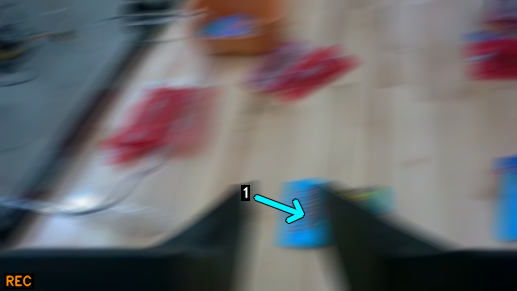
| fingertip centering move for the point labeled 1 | right by 3.1cm / down by 9.8cm |
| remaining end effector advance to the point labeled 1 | 12.9cm |
